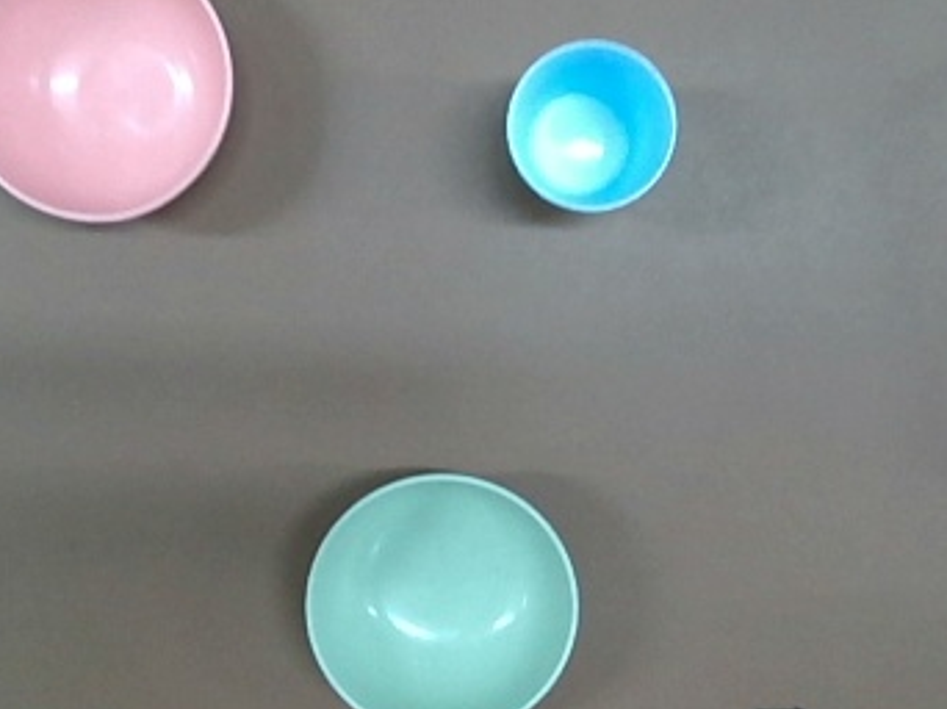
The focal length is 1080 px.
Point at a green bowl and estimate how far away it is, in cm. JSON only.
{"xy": [441, 607], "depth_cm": 56.7}
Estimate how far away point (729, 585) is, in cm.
58.0
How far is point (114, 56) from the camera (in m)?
0.541
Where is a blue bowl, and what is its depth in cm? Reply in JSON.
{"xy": [591, 112], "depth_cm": 54.9}
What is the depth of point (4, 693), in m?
0.580
